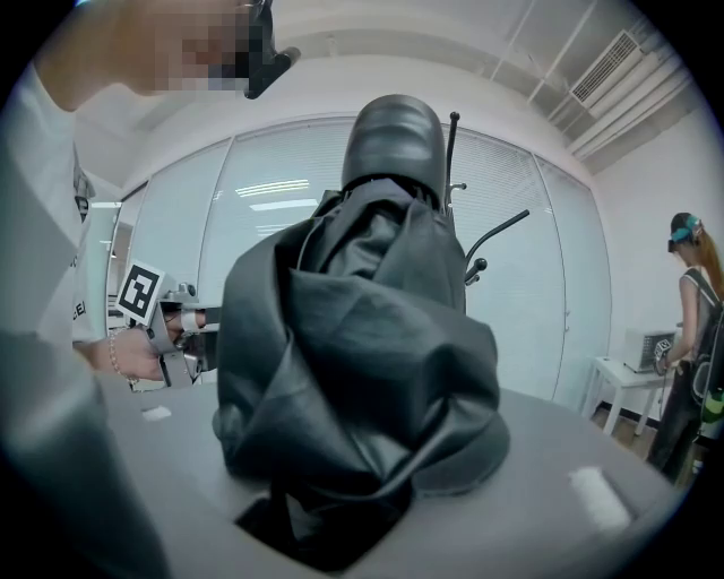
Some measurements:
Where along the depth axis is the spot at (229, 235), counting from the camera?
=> 34.5 in
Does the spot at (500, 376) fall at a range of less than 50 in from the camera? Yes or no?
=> Yes
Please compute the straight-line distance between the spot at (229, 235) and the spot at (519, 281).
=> 66.0 in
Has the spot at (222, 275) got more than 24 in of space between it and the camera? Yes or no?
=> Yes
